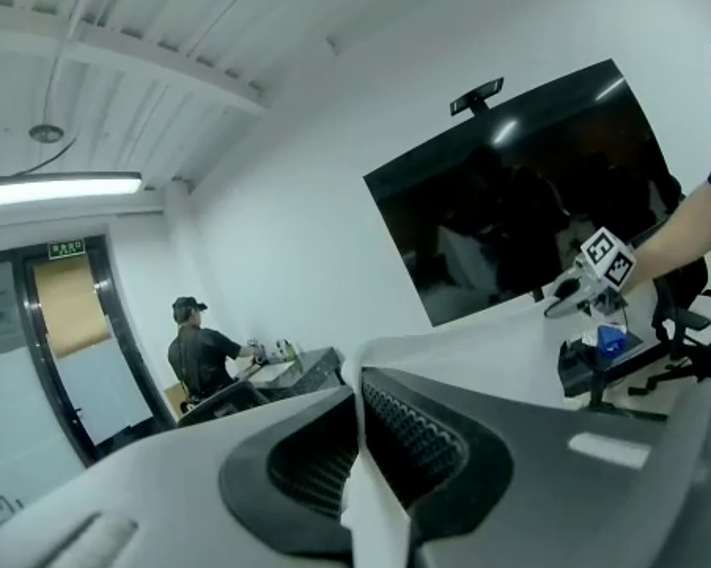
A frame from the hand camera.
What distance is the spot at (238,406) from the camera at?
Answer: 0.71 meters, roughly.
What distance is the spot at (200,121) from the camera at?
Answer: Estimated at 1.44 meters.
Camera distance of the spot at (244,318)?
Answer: Its depth is about 2.15 meters.
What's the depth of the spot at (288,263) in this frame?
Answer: Around 1.77 meters.
